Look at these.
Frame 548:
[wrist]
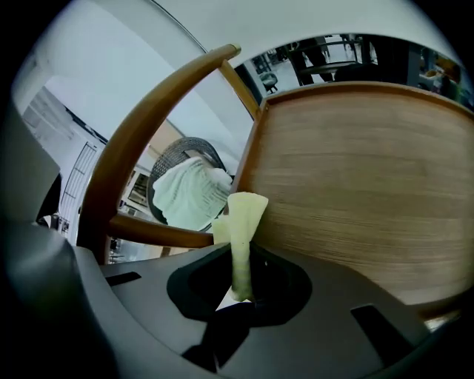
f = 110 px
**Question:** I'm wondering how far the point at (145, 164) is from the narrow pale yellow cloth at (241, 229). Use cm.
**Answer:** approx. 152.8 centimeters

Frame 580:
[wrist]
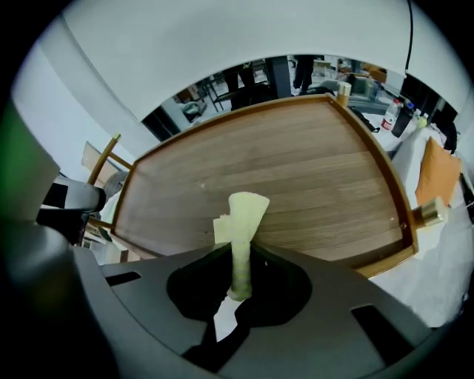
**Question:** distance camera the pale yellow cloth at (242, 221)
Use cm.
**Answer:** approx. 11.1 centimeters

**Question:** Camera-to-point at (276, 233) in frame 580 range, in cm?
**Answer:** approx. 10.7 centimeters

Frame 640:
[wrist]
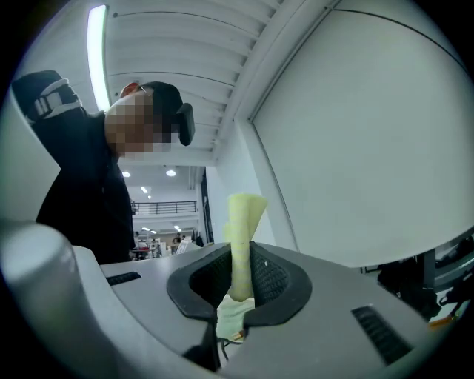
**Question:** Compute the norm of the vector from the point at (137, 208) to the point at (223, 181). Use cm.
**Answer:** approx. 690.0 centimeters

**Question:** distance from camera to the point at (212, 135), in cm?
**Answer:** approx. 195.0 centimeters

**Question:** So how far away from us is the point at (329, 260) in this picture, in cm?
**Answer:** approx. 56.9 centimeters

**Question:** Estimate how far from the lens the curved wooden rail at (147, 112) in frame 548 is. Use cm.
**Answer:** approx. 6.0 centimeters

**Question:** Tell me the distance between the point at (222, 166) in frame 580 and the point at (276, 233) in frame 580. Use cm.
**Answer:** approx. 12.3 centimeters

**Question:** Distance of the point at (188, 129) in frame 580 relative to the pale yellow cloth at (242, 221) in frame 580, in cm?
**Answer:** approx. 26.5 centimeters

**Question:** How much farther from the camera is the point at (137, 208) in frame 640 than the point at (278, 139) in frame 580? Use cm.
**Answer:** 510.9 centimeters

